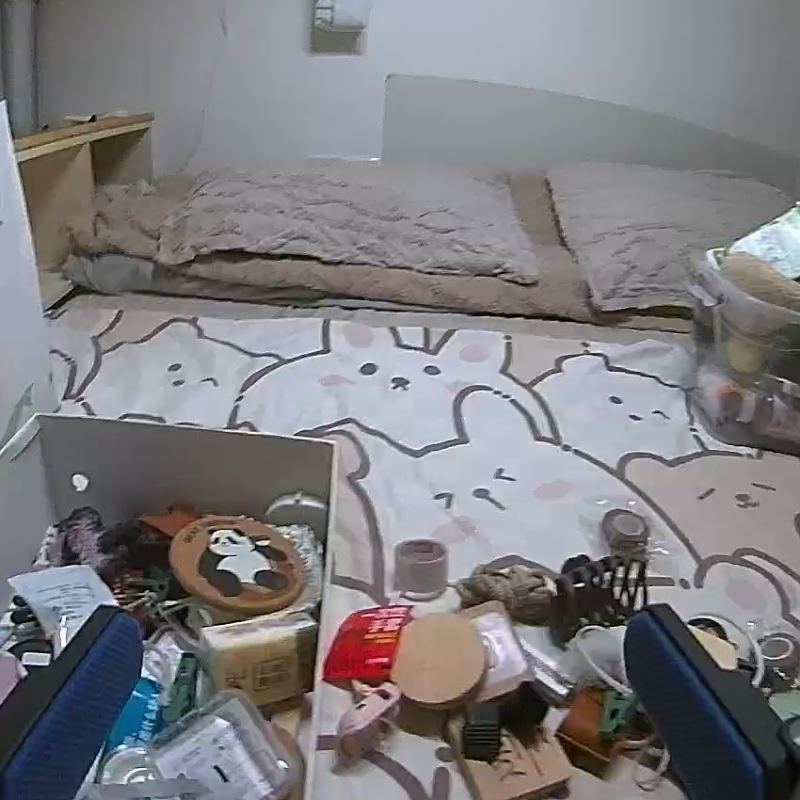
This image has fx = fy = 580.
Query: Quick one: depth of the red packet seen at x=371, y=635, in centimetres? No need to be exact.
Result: About 39 centimetres.
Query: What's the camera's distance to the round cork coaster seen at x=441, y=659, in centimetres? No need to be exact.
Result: About 36 centimetres.
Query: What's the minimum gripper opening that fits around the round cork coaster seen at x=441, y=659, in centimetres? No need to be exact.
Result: About 6 centimetres.
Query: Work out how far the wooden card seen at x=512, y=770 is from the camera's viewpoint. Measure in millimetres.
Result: About 312 millimetres.
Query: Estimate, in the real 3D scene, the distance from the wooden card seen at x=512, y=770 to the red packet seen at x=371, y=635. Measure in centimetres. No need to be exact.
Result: About 14 centimetres.
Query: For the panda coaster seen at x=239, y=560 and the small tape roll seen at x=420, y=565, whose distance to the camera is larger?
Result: The small tape roll.
